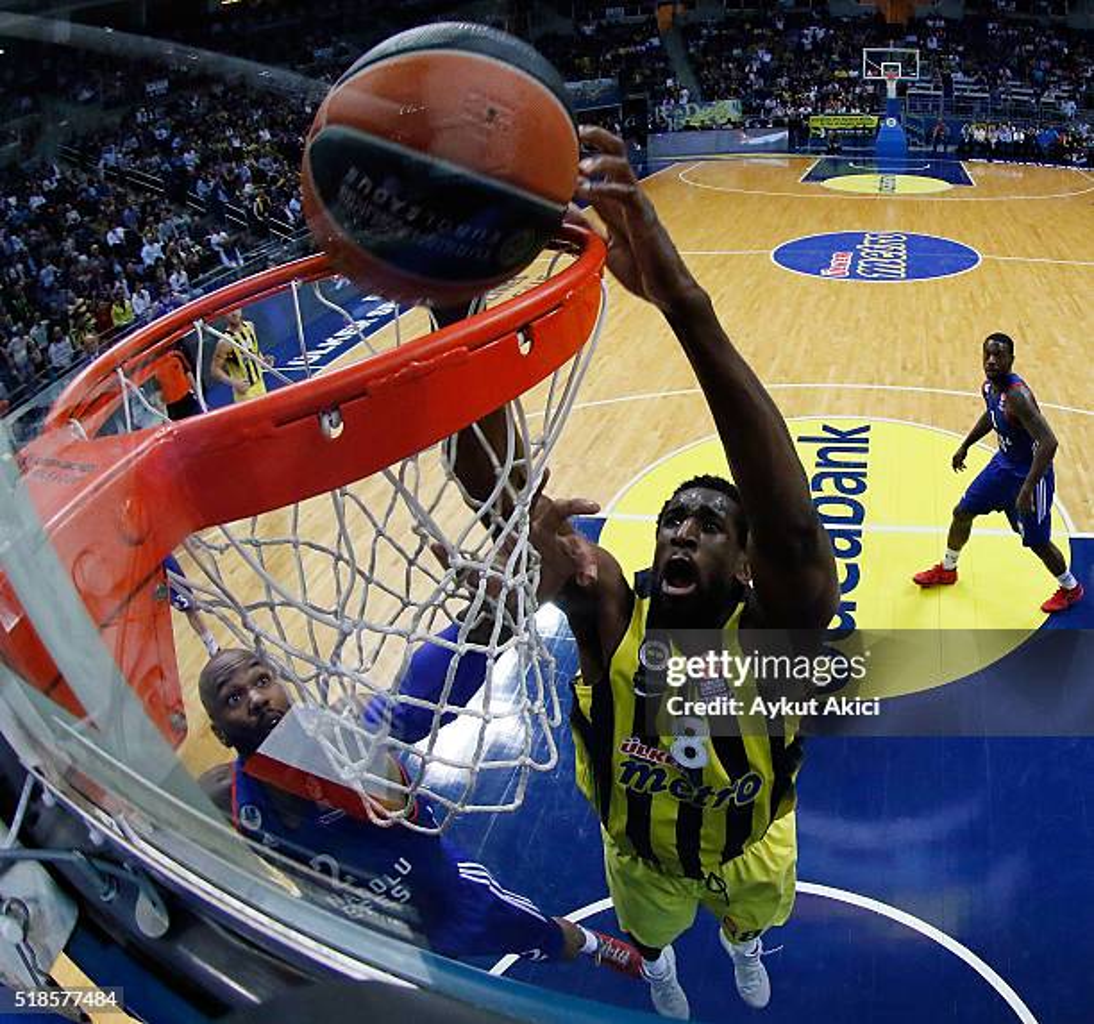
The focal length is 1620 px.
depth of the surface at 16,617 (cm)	98
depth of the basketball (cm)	122
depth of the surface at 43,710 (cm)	98
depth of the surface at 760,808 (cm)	175
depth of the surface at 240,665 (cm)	147
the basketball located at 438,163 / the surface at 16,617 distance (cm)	47
